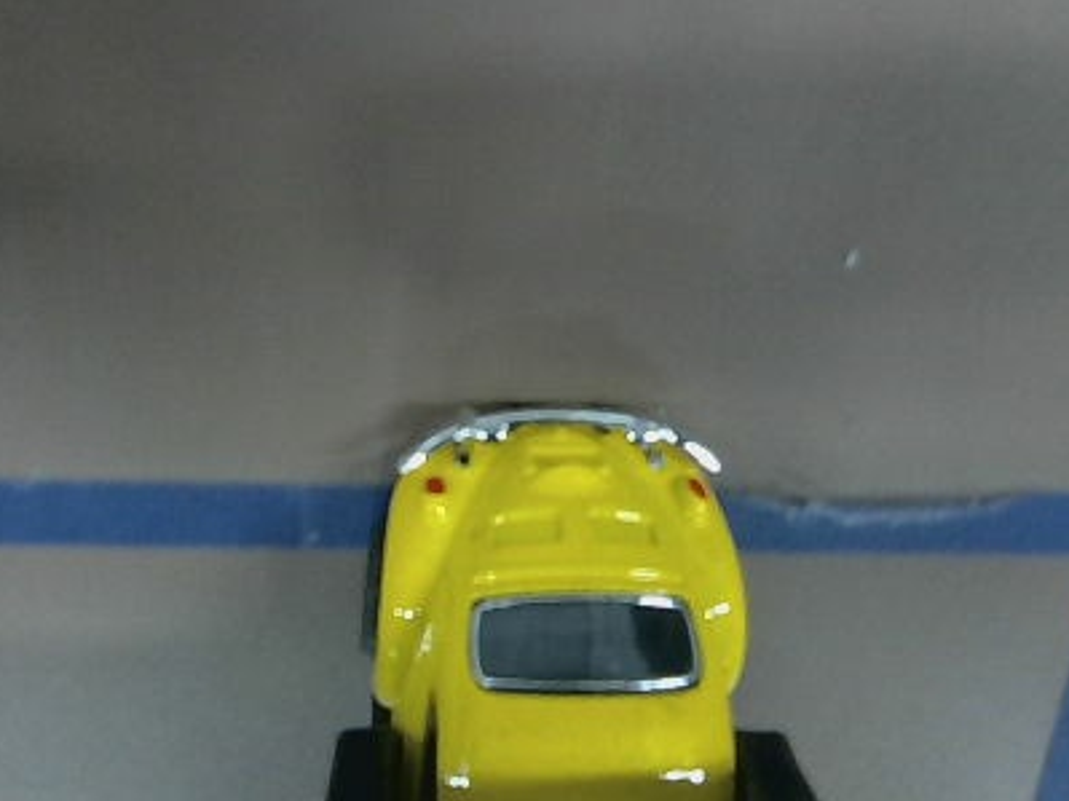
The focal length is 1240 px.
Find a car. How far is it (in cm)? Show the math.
Position in the image: (563, 582)
Edge pixels: (376, 703), (730, 703)
Apparent span = 730 − 376 = 354 px
True span ≈ 4.3 cm
Depth = focal length × true span ÷ apparent span = 1240 × 4.3 ÷ 354 = 15.1 cm
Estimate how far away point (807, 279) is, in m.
0.162
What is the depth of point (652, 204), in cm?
15.7
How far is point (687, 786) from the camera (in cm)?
13.0
